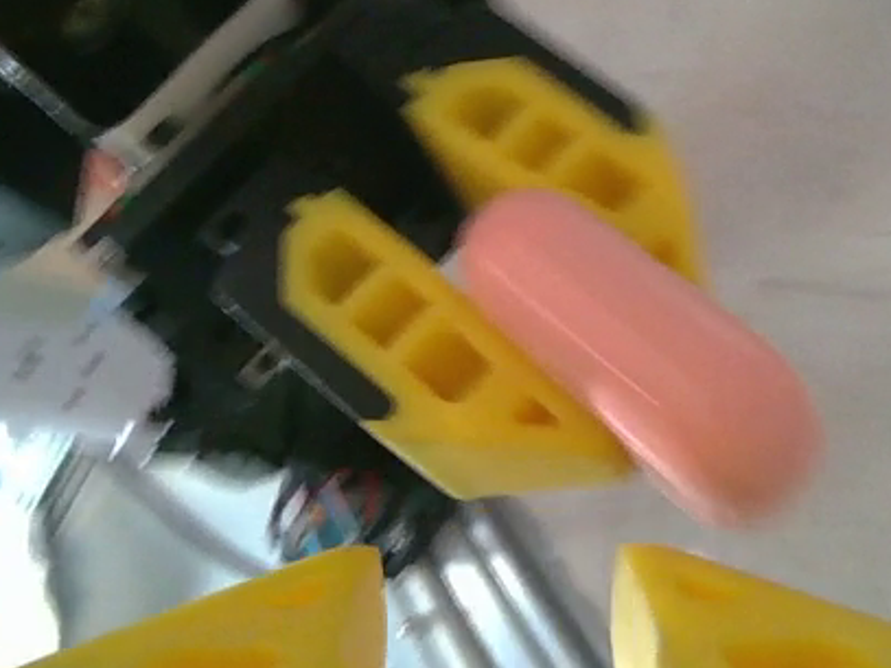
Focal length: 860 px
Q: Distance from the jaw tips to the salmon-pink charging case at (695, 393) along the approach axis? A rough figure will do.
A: 2 cm
